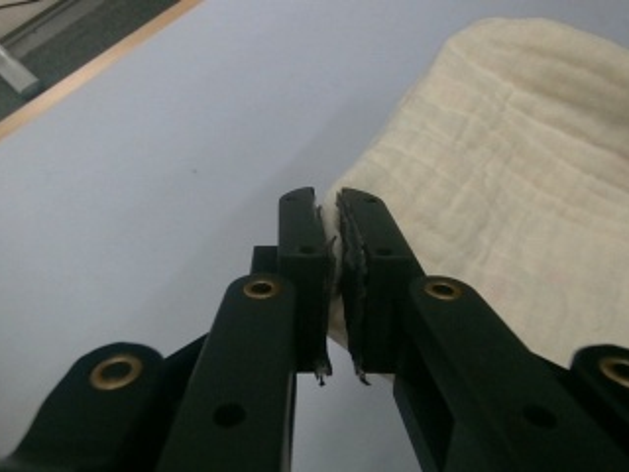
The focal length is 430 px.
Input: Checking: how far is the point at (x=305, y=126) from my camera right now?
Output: That's 286 millimetres.
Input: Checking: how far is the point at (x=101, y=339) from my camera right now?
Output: That's 224 millimetres.
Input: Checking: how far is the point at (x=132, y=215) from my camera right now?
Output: That's 260 millimetres.
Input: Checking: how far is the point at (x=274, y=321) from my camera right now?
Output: That's 68 millimetres.
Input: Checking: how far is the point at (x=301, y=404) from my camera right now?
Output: That's 207 millimetres.
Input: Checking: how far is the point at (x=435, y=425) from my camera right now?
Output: That's 69 millimetres.
